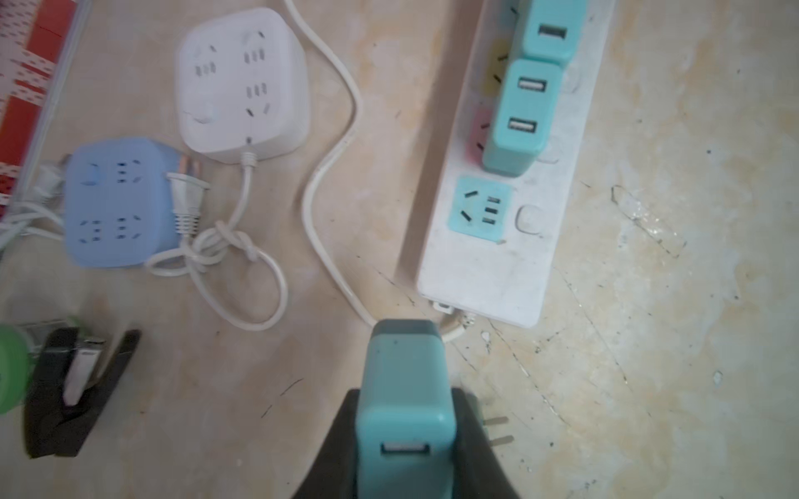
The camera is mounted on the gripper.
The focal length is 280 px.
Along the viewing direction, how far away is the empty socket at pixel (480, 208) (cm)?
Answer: Looks like 17.8 centimetres.
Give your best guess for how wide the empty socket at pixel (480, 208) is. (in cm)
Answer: 3.4 centimetres or so.
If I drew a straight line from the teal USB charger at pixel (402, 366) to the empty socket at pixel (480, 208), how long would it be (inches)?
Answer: Best guess: 4.8 inches.
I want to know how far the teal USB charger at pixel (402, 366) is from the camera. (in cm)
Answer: Somewhere near 8.2 centimetres.
